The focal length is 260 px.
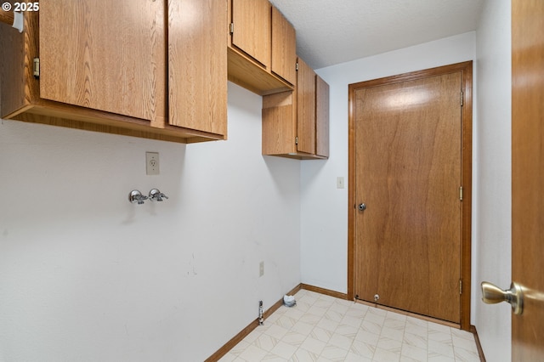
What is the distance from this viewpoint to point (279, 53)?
173 cm

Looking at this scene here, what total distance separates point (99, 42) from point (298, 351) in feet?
6.64

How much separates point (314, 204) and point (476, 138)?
4.81 feet

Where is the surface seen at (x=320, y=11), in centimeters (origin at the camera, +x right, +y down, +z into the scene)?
(34, -117, 176)

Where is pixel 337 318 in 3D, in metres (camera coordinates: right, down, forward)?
(0.57, 1.18, 2.20)

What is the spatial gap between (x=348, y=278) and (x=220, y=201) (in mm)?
1592

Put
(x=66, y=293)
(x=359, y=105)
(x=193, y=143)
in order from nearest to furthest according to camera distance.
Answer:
1. (x=66, y=293)
2. (x=193, y=143)
3. (x=359, y=105)

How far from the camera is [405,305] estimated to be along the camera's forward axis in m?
2.28

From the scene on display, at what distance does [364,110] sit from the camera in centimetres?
245

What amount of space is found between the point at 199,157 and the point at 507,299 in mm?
1451

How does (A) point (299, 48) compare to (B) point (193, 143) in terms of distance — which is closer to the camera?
(B) point (193, 143)

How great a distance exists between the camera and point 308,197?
9.09ft

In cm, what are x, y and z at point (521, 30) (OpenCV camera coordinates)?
(58, -35, 60)

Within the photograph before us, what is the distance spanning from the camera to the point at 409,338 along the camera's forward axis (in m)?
1.93

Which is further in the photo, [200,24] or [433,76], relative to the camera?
[433,76]

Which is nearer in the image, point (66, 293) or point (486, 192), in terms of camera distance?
point (66, 293)

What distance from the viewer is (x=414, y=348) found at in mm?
1816

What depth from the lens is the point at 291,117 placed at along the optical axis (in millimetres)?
1971

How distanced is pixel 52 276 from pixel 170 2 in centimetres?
112

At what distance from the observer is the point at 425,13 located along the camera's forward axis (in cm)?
179

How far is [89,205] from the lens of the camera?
3.45 ft

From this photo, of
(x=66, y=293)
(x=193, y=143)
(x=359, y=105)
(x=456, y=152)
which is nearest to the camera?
(x=66, y=293)

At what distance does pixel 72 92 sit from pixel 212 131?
0.56 m
